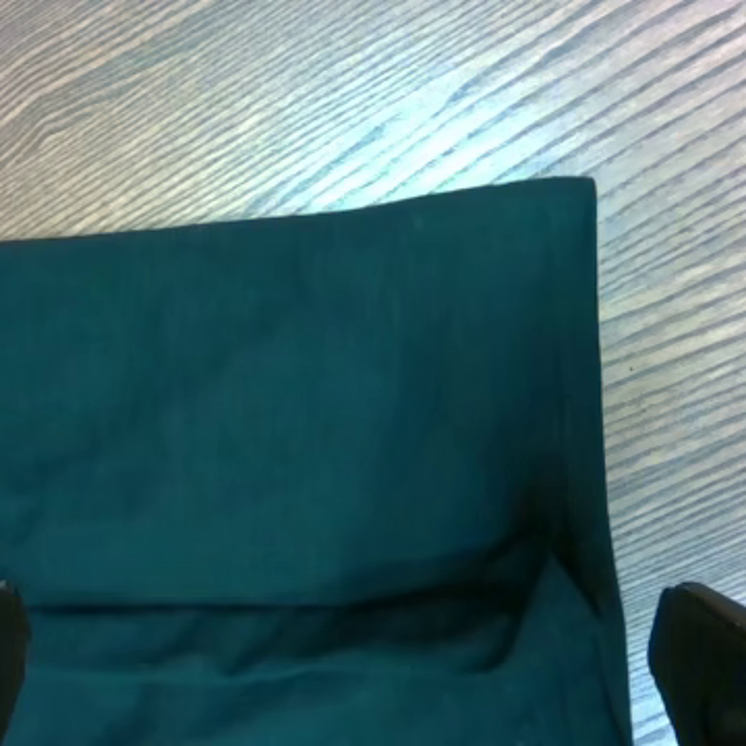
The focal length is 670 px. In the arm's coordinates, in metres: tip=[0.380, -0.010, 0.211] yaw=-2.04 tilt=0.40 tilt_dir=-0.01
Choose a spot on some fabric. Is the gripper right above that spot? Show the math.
Fabric: at (235, 427)
Going straight down, the gripper lands at: (427, 415)
Gap right in the picture: about -0.093 m
Gap up in the picture: about -0.010 m
Picture right, in the arm's axes = (cos(yaw), sin(yaw)) = (cos(-2.04), sin(-2.04)) = (-0.452, -0.892)
Picture up, in the arm's axes = (-sin(yaw), cos(yaw)) = (0.892, -0.452)
Move = gap right * picture right + gap up * picture up = -0.093 * (-0.452, -0.892) + (-0.010) * (0.892, -0.452) = (0.033, 0.087) m
Goal = tip + move = (0.380, -0.010) + (0.033, 0.087) = (0.413, 0.077) m
Length of the move = sqrt(0.033^2 + 0.087^2) = 0.093 m
Lined up (within 0.02 m)? 0.093 >= 0.02, so no
